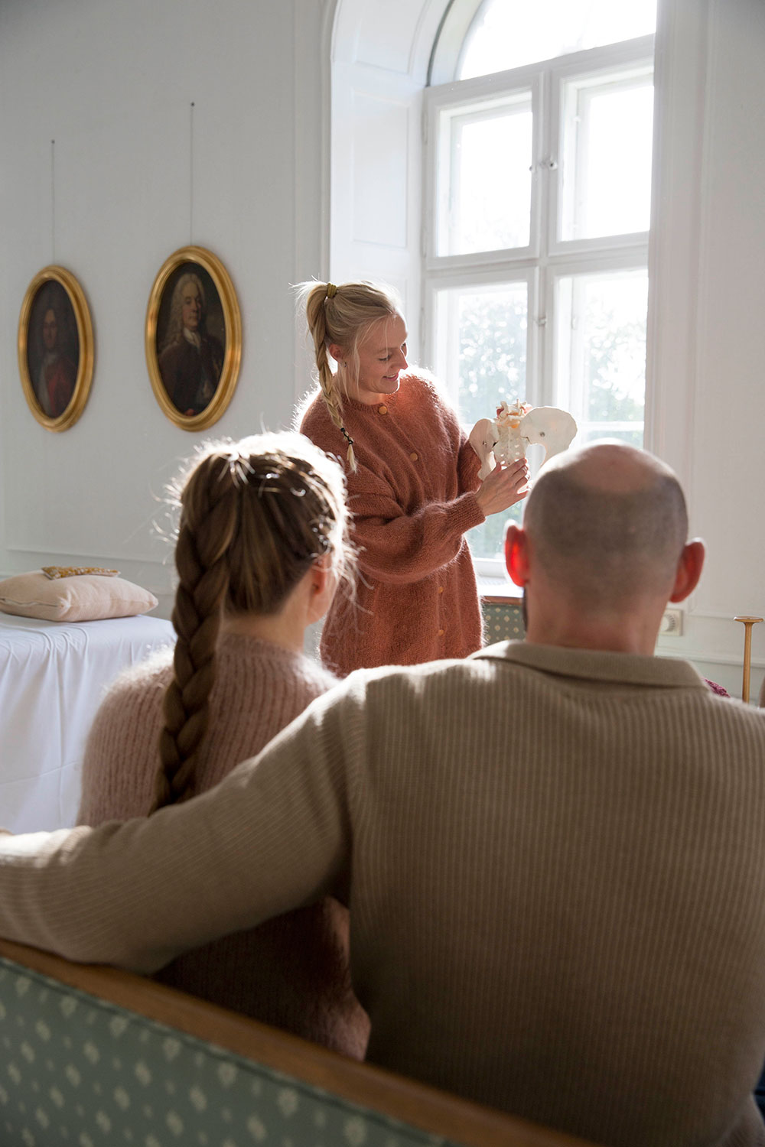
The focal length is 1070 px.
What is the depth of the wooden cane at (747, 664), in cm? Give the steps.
Edge pixels: (759, 617), (742, 701)
Real span ≈ 29.9 cm
Span in pixels = √((759 - 742)² + (701 - 617)²) = 86 px
Depth = focal length · real span / span in pixels = 1070 · 29.9 / 86 = 372.0 cm
